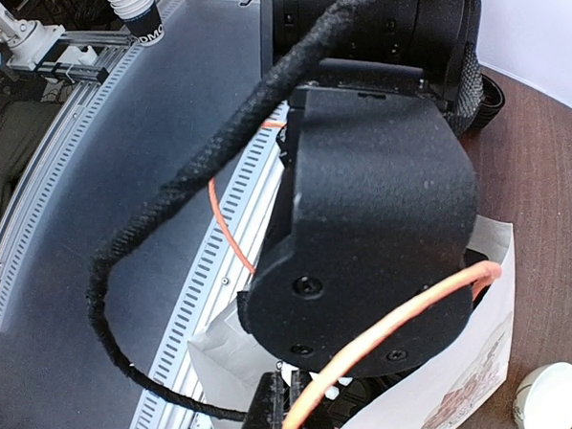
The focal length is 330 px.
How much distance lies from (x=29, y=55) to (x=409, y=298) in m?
0.964

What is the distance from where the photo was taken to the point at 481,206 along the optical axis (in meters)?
0.436

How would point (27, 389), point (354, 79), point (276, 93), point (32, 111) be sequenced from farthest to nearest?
point (32, 111) → point (27, 389) → point (354, 79) → point (276, 93)

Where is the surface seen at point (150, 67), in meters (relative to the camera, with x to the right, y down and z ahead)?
(-0.273, -0.296, 0.571)

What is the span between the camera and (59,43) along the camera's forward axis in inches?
24.82

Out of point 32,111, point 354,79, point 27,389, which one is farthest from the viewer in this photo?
point 32,111

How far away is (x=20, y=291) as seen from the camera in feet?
1.440

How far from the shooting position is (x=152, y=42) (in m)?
0.591

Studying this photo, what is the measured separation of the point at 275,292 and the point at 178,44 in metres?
0.673

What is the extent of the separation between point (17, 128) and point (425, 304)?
90.2 centimetres

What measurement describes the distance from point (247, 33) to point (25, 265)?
0.619 m

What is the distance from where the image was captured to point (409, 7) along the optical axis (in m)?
0.087

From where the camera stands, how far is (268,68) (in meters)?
0.117

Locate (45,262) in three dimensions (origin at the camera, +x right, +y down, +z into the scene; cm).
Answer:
(-41.8, 8.5, 45.3)

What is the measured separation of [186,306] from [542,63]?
2.681 ft

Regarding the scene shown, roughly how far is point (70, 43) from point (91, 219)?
53.5 cm

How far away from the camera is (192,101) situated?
53.0 centimetres

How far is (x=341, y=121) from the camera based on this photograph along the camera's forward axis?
6.8 centimetres

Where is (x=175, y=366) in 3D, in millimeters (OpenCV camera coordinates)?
(-151, 207, 394)

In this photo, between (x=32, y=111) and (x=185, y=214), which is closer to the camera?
(x=185, y=214)

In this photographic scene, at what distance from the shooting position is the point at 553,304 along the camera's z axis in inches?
14.80

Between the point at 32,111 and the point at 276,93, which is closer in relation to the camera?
the point at 276,93

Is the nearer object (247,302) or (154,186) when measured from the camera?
(247,302)
